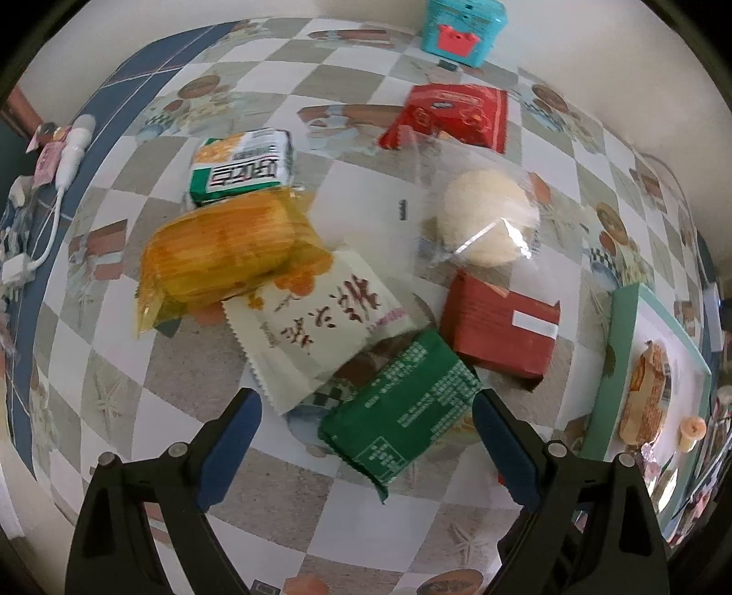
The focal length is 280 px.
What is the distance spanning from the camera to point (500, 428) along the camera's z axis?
0.085 meters

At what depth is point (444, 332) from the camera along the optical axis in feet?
0.468

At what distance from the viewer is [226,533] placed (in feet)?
0.404

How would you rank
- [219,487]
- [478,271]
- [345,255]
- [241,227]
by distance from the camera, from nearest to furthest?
[219,487]
[241,227]
[345,255]
[478,271]

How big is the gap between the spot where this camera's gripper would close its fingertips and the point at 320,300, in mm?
47

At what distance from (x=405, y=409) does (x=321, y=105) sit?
22.2 cm

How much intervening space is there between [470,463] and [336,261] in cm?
13.9

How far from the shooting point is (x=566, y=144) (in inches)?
7.59

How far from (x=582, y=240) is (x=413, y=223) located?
154 millimetres

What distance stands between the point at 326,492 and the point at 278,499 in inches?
1.16

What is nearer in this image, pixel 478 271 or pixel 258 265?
pixel 258 265

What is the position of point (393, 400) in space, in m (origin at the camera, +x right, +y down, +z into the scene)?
(0.013, 0.038, 0.122)

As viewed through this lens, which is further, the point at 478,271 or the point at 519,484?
the point at 478,271

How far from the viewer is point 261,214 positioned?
115 mm

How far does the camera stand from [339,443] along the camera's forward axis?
0.118m

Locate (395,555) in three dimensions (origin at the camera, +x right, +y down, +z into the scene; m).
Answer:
(0.020, 0.153, 0.129)

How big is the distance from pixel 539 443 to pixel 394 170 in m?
0.173

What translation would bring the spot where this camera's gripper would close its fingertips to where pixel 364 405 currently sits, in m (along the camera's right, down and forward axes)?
(0.000, 0.005, -0.010)

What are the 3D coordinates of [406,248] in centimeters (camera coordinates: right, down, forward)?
(2.4, -3.9, 16.0)

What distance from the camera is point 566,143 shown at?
0.193 m

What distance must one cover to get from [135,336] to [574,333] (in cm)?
30.2

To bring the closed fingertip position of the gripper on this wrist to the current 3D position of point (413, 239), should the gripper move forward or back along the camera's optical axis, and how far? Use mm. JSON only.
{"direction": "forward", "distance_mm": 27}

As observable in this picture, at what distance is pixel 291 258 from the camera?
131 millimetres

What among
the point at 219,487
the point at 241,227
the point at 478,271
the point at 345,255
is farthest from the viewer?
the point at 478,271

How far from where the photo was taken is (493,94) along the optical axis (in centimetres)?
13.4

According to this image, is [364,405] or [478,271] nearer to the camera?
[364,405]

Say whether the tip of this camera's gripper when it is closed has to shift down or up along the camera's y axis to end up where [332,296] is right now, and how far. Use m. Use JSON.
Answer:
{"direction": "up", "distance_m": 0.044}
